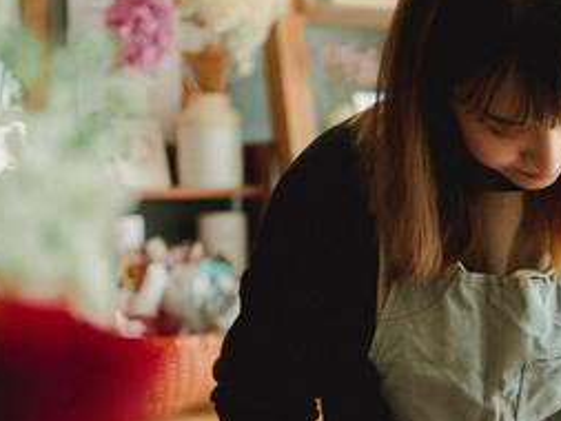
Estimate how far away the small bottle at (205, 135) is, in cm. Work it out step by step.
Endpoints: (209, 91), (209, 190)
Physical span ≈ 23.5 cm
Span in the image = 190 - 91 = 99 px
Focal length ≈ 1350 px
Depth = focal length * physical span / span in the image = 1350 * 23.5 / 99 = 320.5 cm
